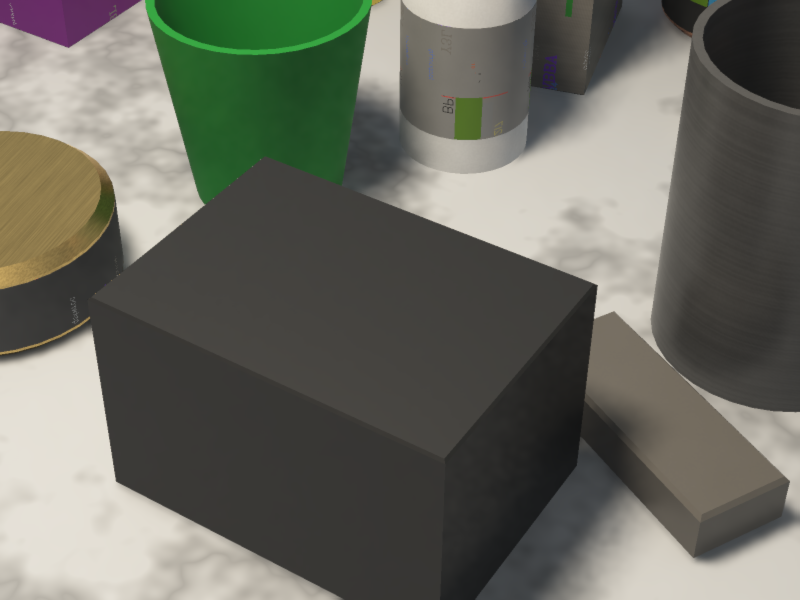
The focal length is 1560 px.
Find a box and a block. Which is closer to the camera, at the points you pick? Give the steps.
Box: pixel (344, 385), depth ≈ 38.7 cm
Block: pixel (673, 444), depth ≈ 44.7 cm
Depths: 38.7 < 44.7
Closer: box
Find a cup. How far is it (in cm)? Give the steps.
Location: (261, 86)
Edges: (172, 102), (355, 102)
Size in the image = 355 - 172 = 183 px
Real size ≈ 6.2 cm
Depth = focal length × real size / size in the image = 1560 × 6.2 / 183 = 52.9 cm
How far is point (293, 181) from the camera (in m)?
0.453
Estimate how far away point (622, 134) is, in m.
0.599
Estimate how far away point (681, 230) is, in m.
0.471
